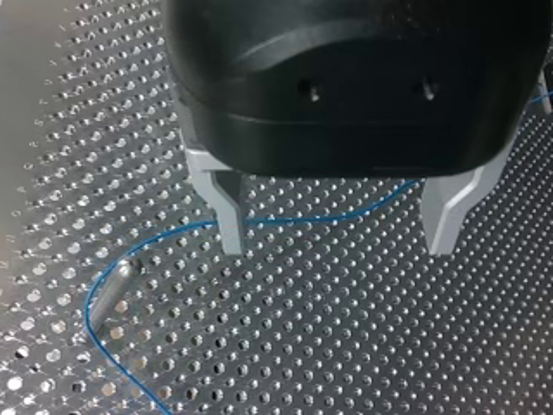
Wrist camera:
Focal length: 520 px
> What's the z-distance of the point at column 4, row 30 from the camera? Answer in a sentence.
From the lens, the point at column 4, row 30 is about 17.7 inches away.
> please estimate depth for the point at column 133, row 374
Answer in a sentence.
The camera's distance to the point at column 133, row 374 comes out to 15.2 inches.
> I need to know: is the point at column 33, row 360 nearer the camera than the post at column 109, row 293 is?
No
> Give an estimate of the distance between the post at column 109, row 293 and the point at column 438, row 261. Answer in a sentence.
The post at column 109, row 293 and the point at column 438, row 261 are 14.9 inches apart.
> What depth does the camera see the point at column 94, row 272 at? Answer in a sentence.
From the viewpoint of this photo, the point at column 94, row 272 is 15.8 inches away.
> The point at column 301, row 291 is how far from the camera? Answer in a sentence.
From the viewpoint of this photo, the point at column 301, row 291 is 18.6 inches away.
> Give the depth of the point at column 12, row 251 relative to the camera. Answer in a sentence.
From where the picture was taken, the point at column 12, row 251 is about 15.1 inches away.
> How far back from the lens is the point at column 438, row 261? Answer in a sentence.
The estimated depth of the point at column 438, row 261 from the camera is 22.0 inches.
